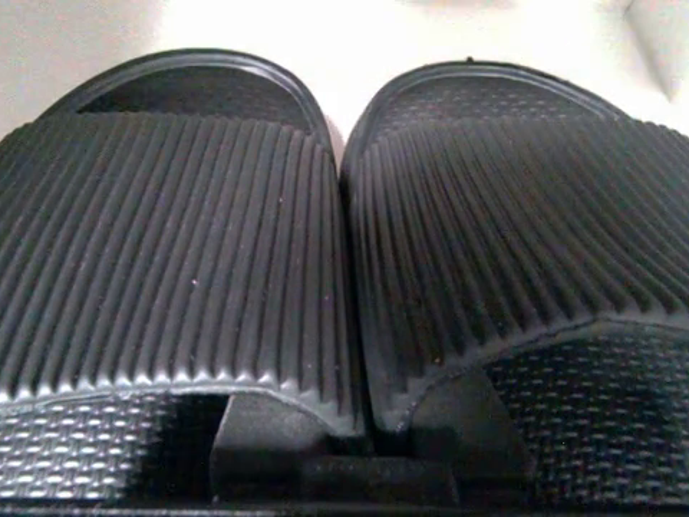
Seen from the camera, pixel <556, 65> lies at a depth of 22 cm.
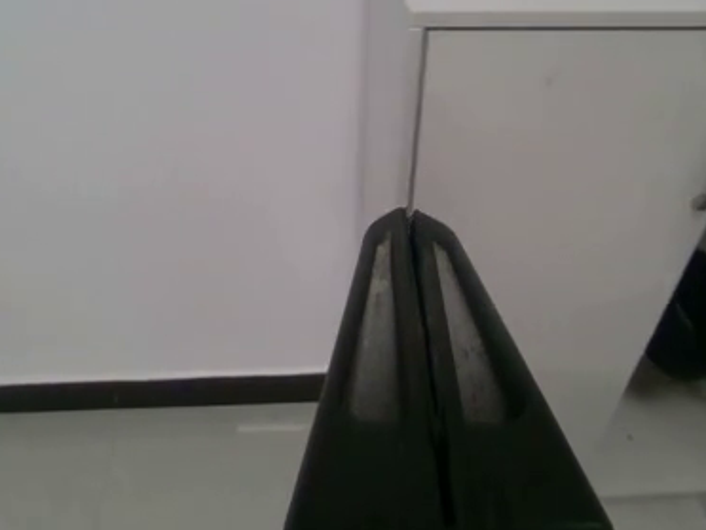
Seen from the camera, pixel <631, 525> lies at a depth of 104 cm.
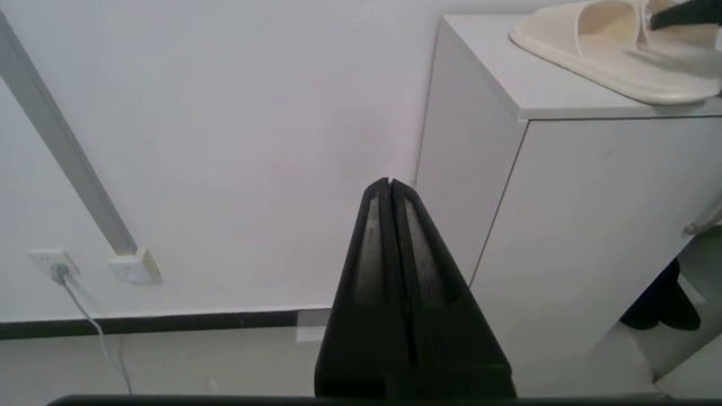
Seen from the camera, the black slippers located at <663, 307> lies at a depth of 67 cm.
